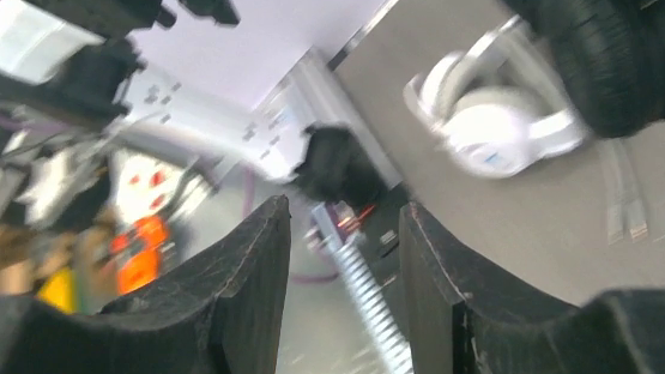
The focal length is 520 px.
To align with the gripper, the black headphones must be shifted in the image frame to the left.
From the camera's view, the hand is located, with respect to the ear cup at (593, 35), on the left.
